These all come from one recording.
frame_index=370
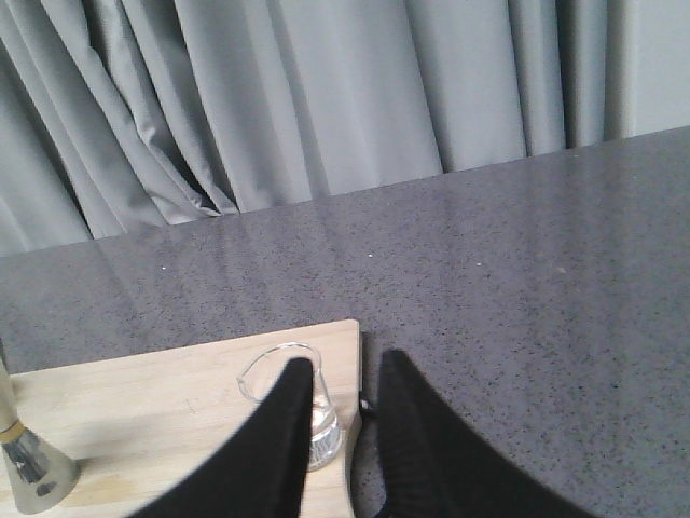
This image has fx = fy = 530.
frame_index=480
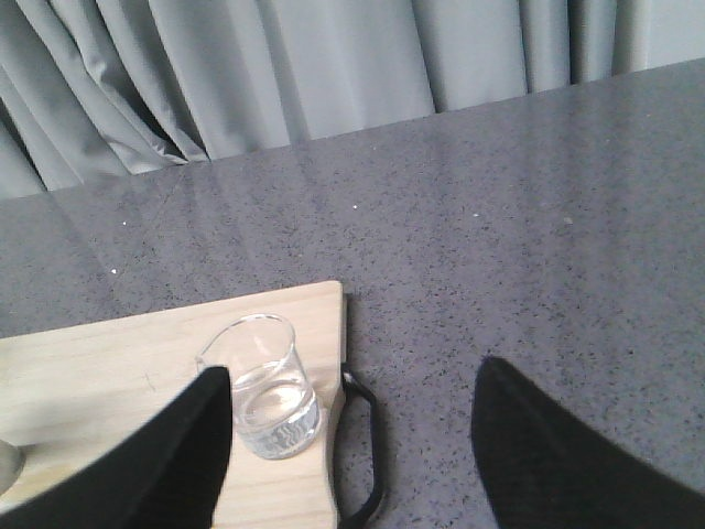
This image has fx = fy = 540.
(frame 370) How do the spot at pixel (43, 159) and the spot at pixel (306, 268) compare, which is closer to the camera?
It's the spot at pixel (306, 268).
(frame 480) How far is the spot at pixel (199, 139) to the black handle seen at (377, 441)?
About 51.8 cm apart.
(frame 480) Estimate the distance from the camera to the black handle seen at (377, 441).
The depth is 28.4 cm.
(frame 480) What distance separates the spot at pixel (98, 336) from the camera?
Somewhere near 40.0 cm.
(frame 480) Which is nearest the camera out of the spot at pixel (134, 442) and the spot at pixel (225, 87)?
Looks like the spot at pixel (134, 442).
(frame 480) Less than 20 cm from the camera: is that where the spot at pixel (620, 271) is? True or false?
False.
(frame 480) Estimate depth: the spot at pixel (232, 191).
It's 60.3 cm away.
